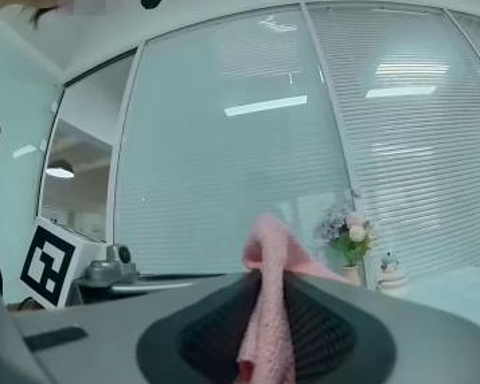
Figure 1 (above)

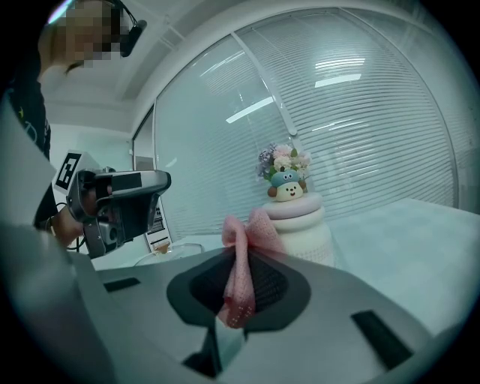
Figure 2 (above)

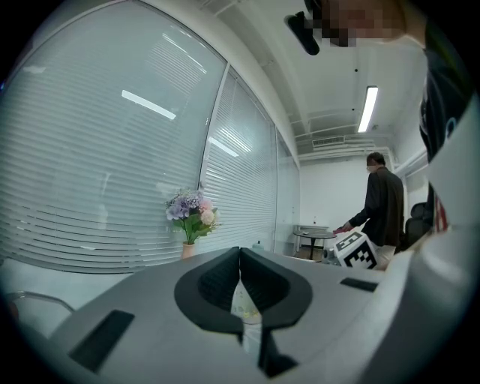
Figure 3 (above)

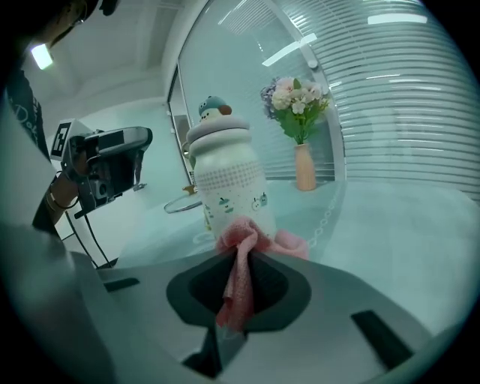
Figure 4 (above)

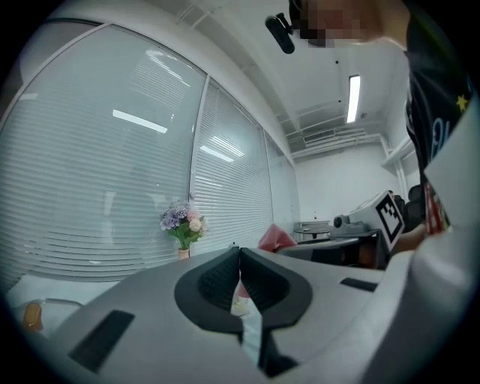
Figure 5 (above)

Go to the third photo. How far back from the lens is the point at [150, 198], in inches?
14.3
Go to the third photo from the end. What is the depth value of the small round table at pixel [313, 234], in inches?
65.0
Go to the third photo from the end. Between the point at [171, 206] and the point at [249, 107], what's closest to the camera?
point at [171, 206]
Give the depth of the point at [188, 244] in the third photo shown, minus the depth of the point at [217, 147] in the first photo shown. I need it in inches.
-19.7
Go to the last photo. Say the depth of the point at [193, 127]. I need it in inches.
25.4
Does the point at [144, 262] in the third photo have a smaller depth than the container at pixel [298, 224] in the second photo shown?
Nope.
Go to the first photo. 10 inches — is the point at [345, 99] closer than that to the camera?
Nope.
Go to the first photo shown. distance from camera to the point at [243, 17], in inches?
39.7
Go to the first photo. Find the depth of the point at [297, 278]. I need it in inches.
3.9
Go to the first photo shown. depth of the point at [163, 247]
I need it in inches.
33.7
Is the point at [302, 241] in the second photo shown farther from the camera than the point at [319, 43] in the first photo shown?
Nope.
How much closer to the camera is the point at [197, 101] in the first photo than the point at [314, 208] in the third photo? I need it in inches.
71.1
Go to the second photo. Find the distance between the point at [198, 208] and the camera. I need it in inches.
27.5
